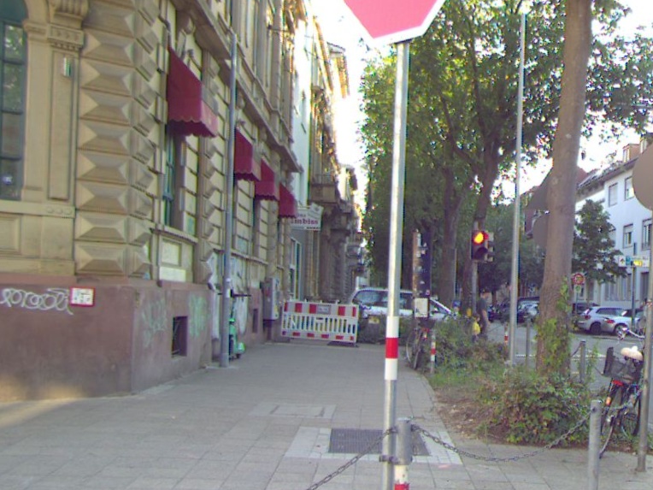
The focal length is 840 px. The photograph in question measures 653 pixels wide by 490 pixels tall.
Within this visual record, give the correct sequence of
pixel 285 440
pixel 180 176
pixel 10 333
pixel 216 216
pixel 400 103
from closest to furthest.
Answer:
pixel 400 103
pixel 285 440
pixel 10 333
pixel 180 176
pixel 216 216

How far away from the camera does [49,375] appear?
379 inches

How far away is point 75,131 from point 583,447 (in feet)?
20.7

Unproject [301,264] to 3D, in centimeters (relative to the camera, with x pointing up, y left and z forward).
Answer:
(-83, 94, 3621)

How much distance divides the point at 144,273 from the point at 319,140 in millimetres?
32800

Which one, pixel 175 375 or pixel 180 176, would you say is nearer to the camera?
pixel 175 375

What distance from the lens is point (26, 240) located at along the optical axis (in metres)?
9.67

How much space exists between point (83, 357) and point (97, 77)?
117 inches

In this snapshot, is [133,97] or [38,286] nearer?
[38,286]

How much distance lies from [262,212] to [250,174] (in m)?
5.41

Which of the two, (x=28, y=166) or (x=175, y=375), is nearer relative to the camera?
(x=28, y=166)

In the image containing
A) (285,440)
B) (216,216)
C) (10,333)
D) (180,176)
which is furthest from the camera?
(216,216)

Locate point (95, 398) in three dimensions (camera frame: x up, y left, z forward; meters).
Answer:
(-1.56, 2.36, 9.33)

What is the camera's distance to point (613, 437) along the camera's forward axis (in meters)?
7.88

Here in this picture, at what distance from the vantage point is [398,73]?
4.24 meters

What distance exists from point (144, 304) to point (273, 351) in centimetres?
663

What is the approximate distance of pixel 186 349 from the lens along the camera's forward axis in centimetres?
1329

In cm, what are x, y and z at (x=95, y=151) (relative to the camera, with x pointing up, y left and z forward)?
(96, 247, 999)

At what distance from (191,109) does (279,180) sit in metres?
13.1

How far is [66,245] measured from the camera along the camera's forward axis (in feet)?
32.2

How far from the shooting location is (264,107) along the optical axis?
76.8 ft

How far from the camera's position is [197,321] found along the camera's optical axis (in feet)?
46.3

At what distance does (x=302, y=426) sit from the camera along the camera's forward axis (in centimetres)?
823
